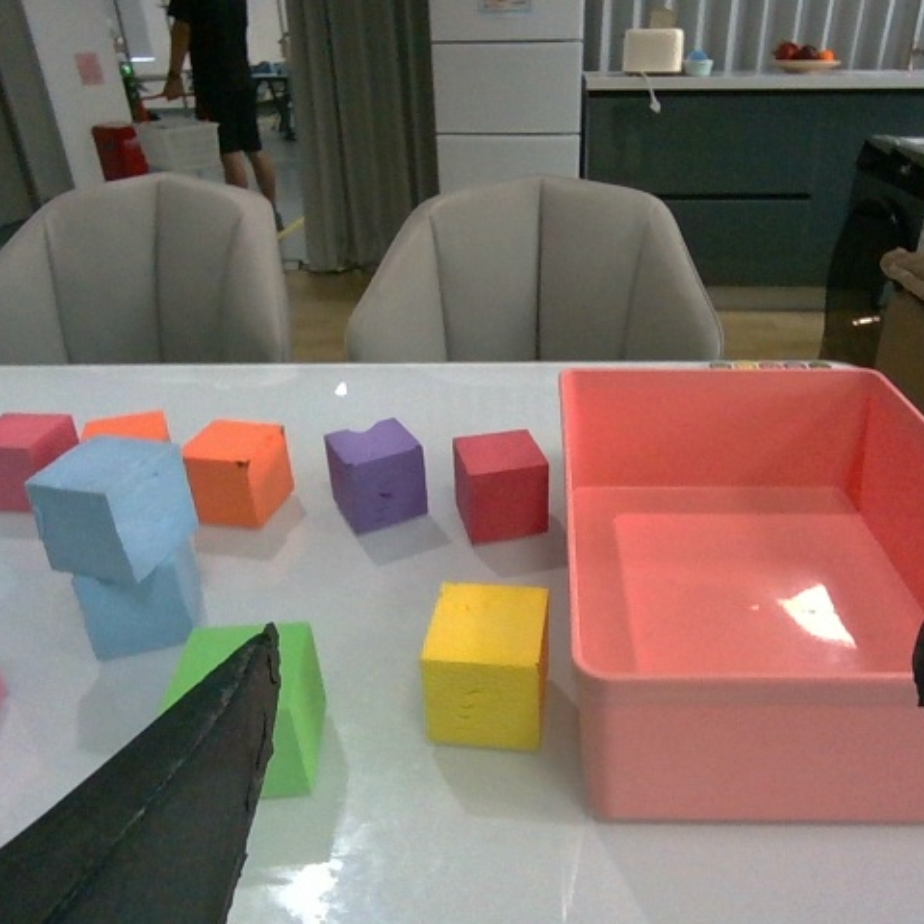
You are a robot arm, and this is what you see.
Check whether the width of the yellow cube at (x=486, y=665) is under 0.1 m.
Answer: Yes
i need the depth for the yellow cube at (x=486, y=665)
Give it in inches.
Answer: 14.8 in
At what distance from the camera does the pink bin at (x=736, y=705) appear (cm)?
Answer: 31.2 cm
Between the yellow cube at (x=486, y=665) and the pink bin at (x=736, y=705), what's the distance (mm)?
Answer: 121 mm
